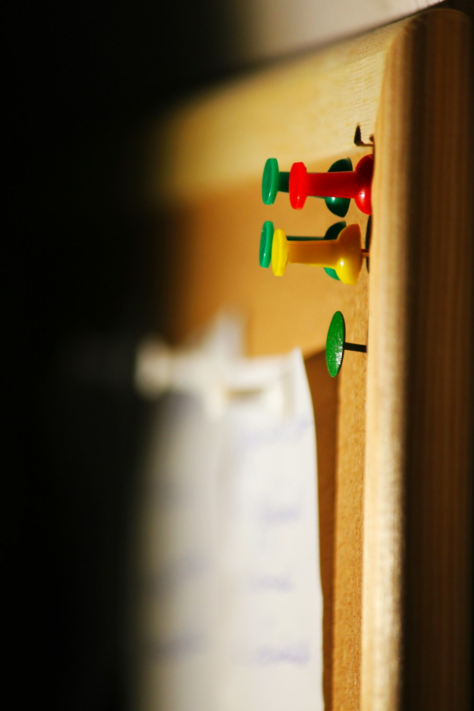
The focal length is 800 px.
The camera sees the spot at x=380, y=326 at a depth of 4.4 in.
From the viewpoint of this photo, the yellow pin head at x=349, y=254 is 4.9 in away.
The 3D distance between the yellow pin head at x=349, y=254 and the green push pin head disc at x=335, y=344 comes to 0.6 in.
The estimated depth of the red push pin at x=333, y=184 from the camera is 4.9 in.
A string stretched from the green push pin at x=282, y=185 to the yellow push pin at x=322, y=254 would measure 0.5 in.
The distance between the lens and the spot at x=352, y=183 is 4.8 in.
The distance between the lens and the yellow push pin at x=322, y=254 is 5.0 in.
